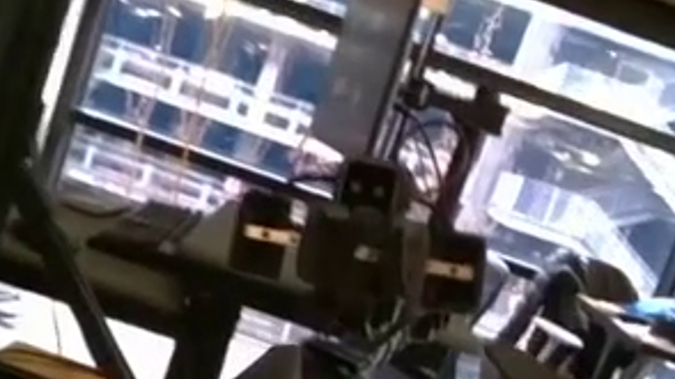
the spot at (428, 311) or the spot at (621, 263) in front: The spot at (428, 311)
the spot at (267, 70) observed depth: 4.04 m
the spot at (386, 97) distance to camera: 1.09 m
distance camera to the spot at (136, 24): 4.06 m
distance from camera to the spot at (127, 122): 4.09 m
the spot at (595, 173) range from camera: 4.04 m
